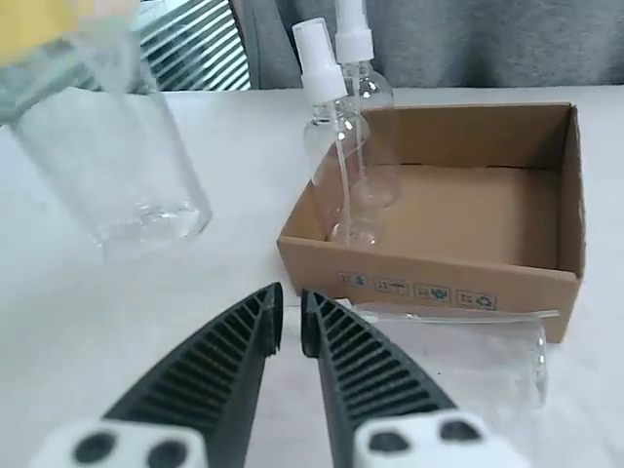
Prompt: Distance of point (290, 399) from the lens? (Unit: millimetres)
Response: 241 mm

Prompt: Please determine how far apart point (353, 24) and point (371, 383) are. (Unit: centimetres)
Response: 24.4 cm

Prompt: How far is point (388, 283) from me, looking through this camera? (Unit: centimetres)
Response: 26.0 cm

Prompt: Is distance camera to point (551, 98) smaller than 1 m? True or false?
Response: true

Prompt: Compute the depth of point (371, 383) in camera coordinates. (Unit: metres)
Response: 0.091 m

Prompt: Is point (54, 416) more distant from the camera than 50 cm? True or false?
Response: false

